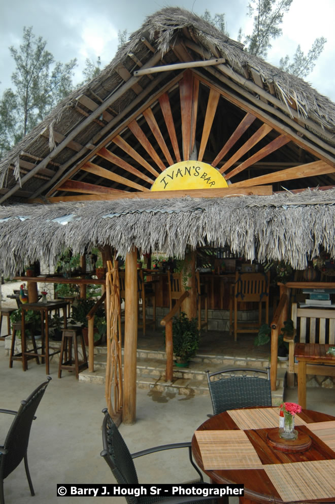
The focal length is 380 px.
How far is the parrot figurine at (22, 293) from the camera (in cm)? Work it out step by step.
Edges: (20, 284), (26, 303)
Real size ≈ 34.4 cm
Size in pixels = √((26 - 20)² + (303 - 284)²) = 20 px
Distance = focal length · real size / size in pixels = 380 · 34.4 / 20 = 653.6 cm
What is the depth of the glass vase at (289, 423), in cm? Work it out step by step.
Edges: (288, 412), (288, 440)
Real size ≈ 16.6 cm
Size in pixels = 440 - 412 = 28 px
Distance = focal length · real size / size in pixels = 380 · 16.6 / 28 = 225.3 cm
